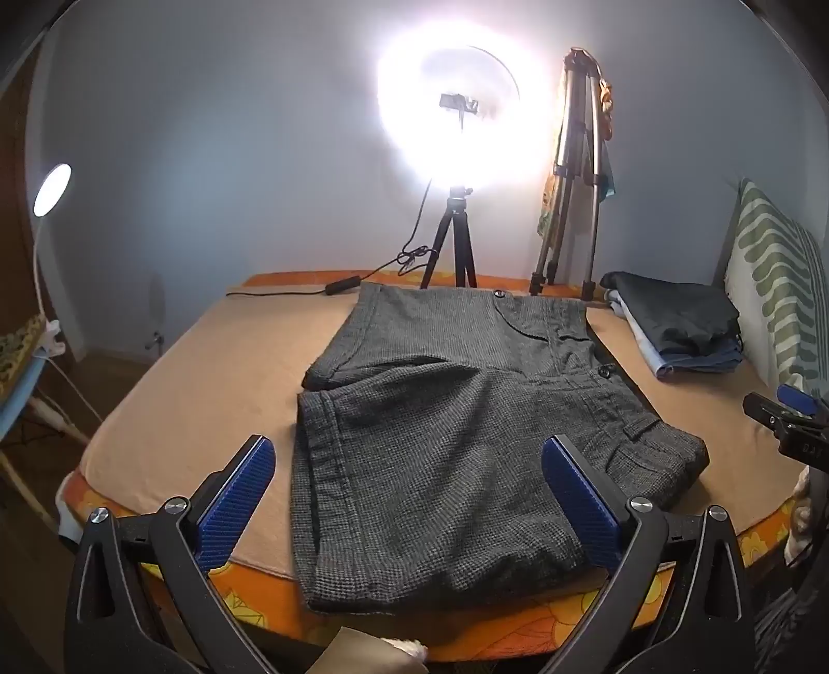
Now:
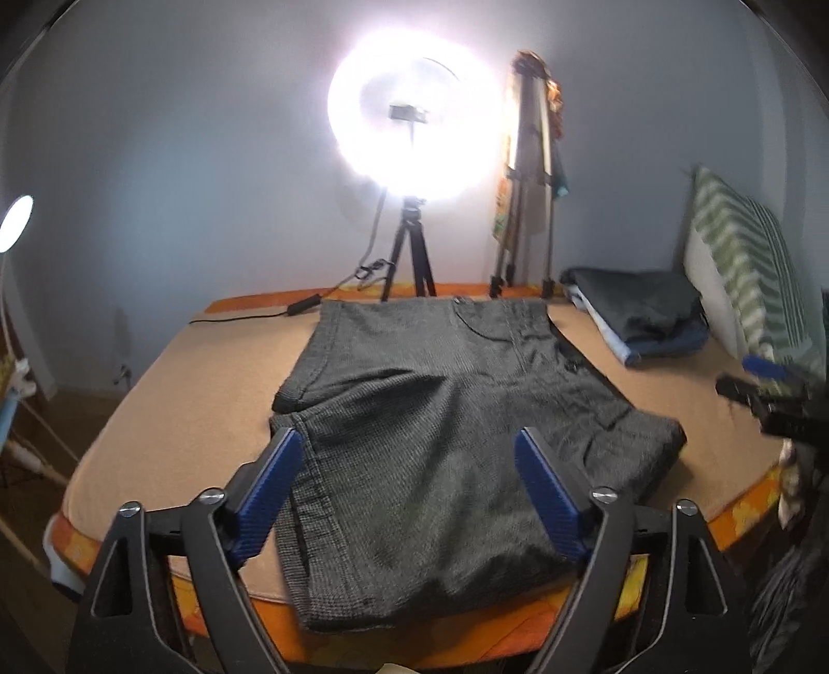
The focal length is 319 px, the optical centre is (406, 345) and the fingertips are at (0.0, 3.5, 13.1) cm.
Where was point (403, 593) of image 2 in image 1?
[410, 583]
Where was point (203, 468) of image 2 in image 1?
[225, 441]
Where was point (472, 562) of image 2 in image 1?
[482, 559]
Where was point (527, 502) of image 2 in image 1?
[546, 504]
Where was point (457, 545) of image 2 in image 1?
[470, 540]
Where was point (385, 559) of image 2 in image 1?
[396, 546]
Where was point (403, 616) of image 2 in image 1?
[405, 605]
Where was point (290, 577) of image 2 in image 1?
[299, 554]
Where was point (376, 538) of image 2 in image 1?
[390, 524]
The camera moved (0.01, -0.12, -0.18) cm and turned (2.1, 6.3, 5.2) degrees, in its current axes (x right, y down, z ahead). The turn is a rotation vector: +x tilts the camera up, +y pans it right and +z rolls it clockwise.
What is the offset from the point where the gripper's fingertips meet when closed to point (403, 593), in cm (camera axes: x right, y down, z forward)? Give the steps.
In image 1: (410, 583)
Lens distortion: too large to triangulate
Estimated depth ~ 14.5 cm
Right of the camera ~ -0.2 cm
Down from the camera ~ 14.5 cm
From the fingertips = (right, down, depth) - fingertips = (-0.2, 14.5, 14.5) - (0.0, 3.5, 13.1) = (-0.2, 11.0, 1.4) cm
Between the fingers? no
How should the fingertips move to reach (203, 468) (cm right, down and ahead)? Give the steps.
In image 1: (225, 441)
Lens distortion: too large to triangulate
Estimated depth ~ 26.3 cm
Right of the camera ~ -21.1 cm
Down from the camera ~ 12.8 cm
From the fingertips = (right, down, depth) - fingertips = (-21.1, 12.8, 26.3) - (0.0, 3.5, 13.1) = (-21.1, 9.3, 13.2) cm
Between the fingers? no
